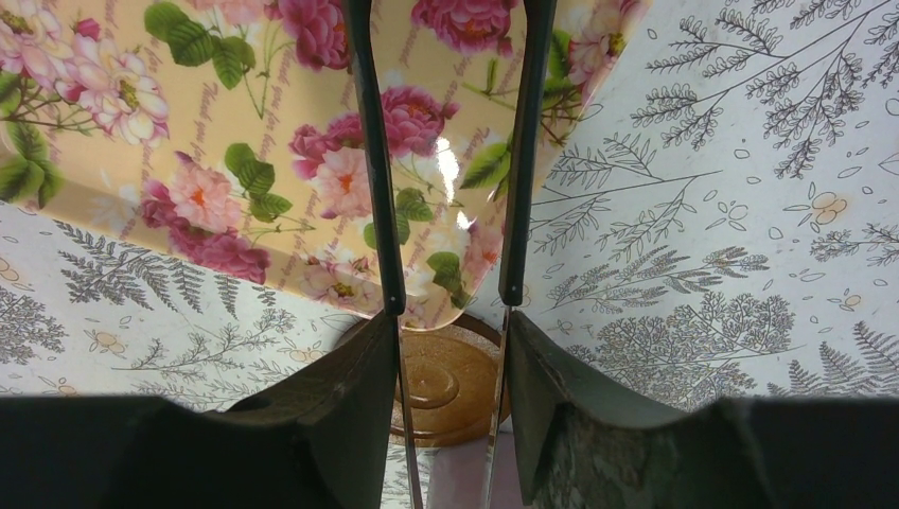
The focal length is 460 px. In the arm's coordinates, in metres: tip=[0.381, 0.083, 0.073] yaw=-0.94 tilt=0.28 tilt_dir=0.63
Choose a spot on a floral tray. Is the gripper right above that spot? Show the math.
Floral tray: at (182, 133)
Where the gripper would land: (452, 217)
Offset right in the picture ≈ -0.106 m
Offset up in the picture ≈ 0.041 m
Picture right, in the arm's axes = (cos(yaw), sin(yaw)) = (cos(-0.94), sin(-0.94)) = (0.590, -0.808)
Picture up, in the arm's axes = (-sin(yaw), cos(yaw)) = (0.808, 0.590)
Move = offset right × picture right + offset up × picture up = -0.106 × (0.590, -0.808) + 0.041 × (0.808, 0.590) = (-0.029, 0.110) m
Goal = tip + move = (0.381, 0.083) + (-0.029, 0.110) = (0.352, 0.193) m
Length of the move = √((-0.029)² + 0.110²) = 0.114 m
Lined up (within 0.02 m)? 0.114 ≥ 0.02, so no
